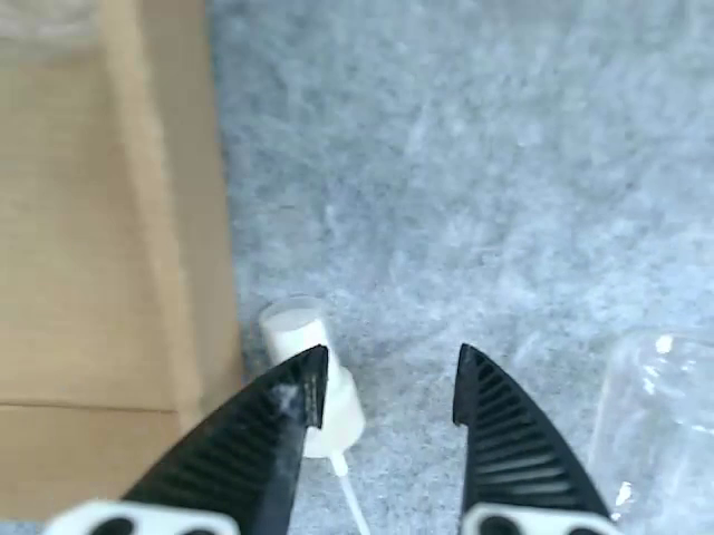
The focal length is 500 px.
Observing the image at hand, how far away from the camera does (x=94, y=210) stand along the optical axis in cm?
12.8

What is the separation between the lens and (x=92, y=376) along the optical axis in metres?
0.152

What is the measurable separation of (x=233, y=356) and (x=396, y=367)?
4.7cm

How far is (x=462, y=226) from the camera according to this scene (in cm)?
12.7

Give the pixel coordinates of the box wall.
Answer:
[156,223]

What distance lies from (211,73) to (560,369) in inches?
4.75

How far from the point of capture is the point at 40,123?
11.8 cm

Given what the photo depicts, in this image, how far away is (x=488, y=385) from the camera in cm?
10.8

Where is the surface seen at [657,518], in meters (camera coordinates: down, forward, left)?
(0.087, 0.175, -0.100)

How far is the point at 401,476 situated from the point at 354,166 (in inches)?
4.21

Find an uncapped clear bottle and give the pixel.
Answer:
(658, 412)

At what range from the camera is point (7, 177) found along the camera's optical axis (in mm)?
125

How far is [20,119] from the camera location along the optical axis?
0.118 meters

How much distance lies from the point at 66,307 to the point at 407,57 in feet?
0.373

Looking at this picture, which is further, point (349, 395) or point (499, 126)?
point (349, 395)

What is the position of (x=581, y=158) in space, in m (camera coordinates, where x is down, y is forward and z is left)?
(-0.026, 0.118, -0.049)

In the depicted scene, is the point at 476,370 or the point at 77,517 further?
the point at 476,370

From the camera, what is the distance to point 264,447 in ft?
0.310

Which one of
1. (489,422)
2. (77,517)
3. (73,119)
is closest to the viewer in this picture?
(77,517)
